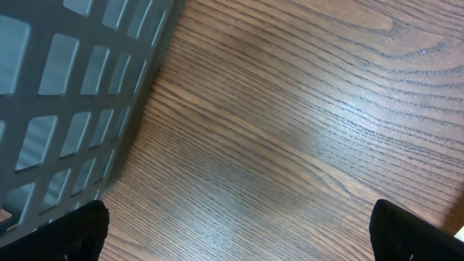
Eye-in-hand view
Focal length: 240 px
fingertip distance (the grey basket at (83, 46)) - 114 millimeters
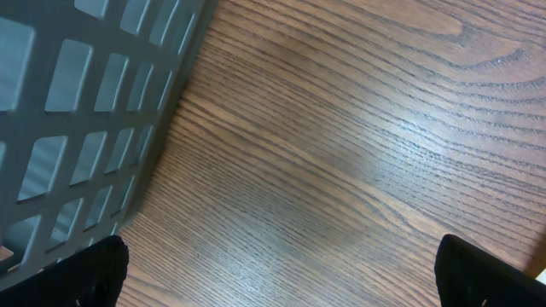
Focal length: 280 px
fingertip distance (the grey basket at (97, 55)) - 113 millimeters
